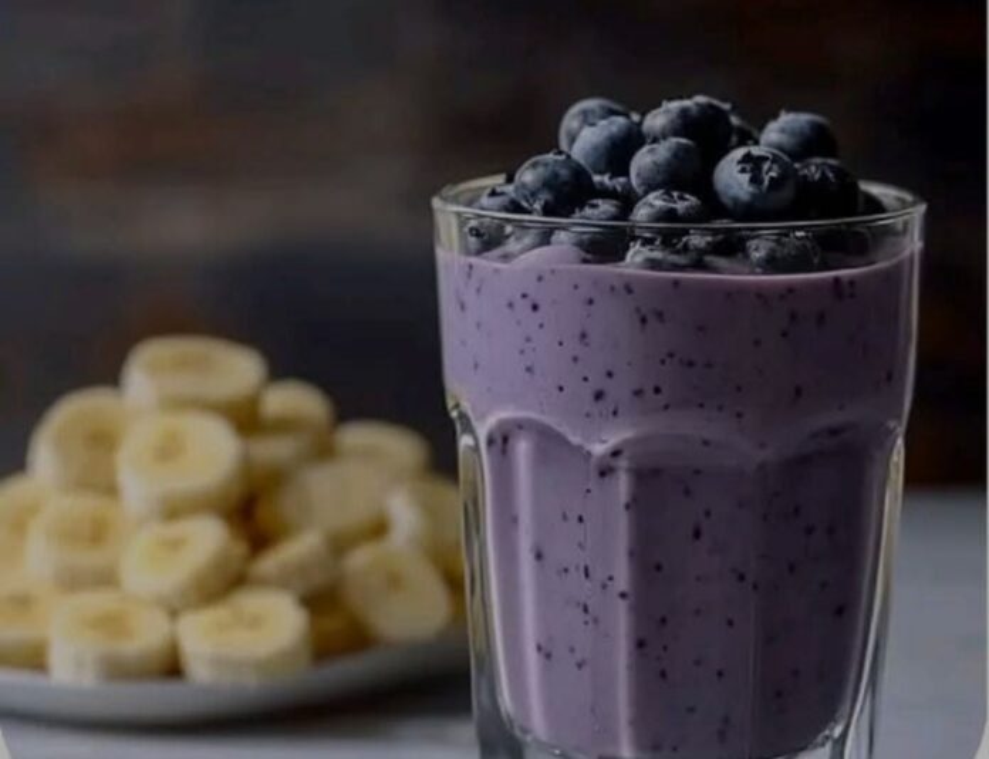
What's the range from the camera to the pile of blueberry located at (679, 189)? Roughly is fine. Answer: 45 centimeters
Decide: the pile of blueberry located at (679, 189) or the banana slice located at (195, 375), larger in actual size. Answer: the pile of blueberry
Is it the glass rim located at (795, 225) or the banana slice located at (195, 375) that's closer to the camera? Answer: the glass rim
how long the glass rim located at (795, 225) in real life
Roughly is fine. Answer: 9 centimeters
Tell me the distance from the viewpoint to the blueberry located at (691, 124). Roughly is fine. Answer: 46 centimeters
